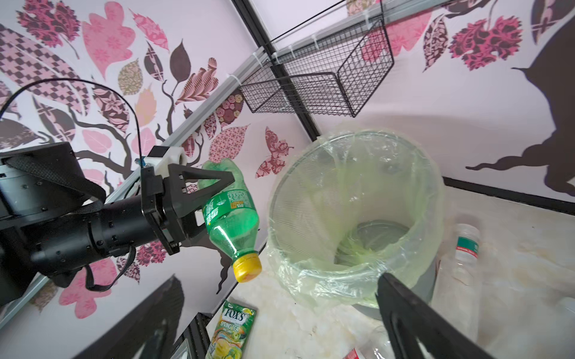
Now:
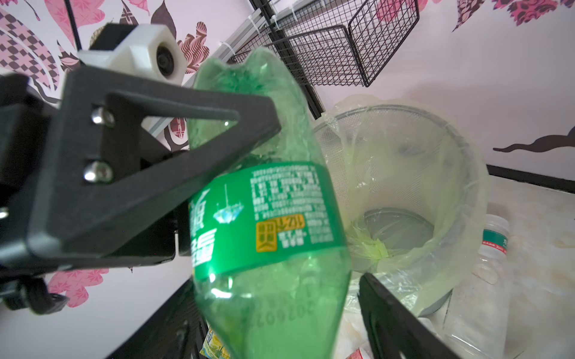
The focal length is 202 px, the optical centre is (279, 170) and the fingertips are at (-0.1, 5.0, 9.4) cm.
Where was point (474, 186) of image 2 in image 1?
[434, 196]
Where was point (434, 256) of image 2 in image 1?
[404, 248]
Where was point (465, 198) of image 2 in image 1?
[427, 205]
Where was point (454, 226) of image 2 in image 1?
[418, 226]
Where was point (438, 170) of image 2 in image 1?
[412, 185]
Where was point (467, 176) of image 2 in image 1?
[428, 188]
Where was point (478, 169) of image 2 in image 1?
[437, 183]
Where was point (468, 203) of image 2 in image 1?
[429, 209]
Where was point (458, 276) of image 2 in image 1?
[424, 265]
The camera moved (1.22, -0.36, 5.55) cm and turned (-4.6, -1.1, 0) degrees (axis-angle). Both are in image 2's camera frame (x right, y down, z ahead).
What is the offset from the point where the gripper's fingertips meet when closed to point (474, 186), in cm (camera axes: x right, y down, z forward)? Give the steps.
Match in image 1: (434, 196)
Lens distortion: small
Without the rotation = (434, 196) rotated by (4.6, 1.1, 0) degrees = (439, 180)
Parallax in x = 439 - 474 = -35 px
Pixels from centre = 439 - 279 = 160 px
Depth = (focal length * move right - pixels from centre * move ahead) / parallax = (202 * 1.22 - 160 * 5.55) / (-35) = (246.44 - 888) / (-35) = -641.56 / (-35) = 18.3 cm
Right of the camera = (x - centre x) * depth / focal length = (474 - 279) * 18.3 / 202 = 17.7 cm
Down from the camera = (y - centre y) * depth / focal length = (186 - 170) * 18.3 / 202 = 1.4 cm
Offset = (right, down, depth) - fingertips = (17.7, 1.4, 18.3) - (-0.1, 5.0, 9.4) = (17.8, -3.6, 8.9) cm
Between the fingers? no
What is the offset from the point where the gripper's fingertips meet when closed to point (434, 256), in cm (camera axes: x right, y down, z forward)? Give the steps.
Match in image 1: (404, 248)
Lens distortion: small
Without the rotation = (404, 248) rotated by (4.6, 1.1, 0) degrees = (406, 231)
Parallax in x = 406 - 434 = -28 px
Pixels from centre = 406 - 279 = 127 px
Depth = (focal length * move right - pixels from centre * move ahead) / parallax = (202 * 1.22 - 127 * 5.55) / (-28) = (246.44 - 704.85) / (-28) = -458.41 / (-28) = 16.4 cm
Right of the camera ≈ 12.7 cm
Down from the camera ≈ 6.6 cm
Offset = (right, down, depth) - fingertips = (12.7, 6.6, 16.4) - (-0.1, 5.0, 9.4) = (12.8, 1.6, 7.0) cm
Between the fingers? no
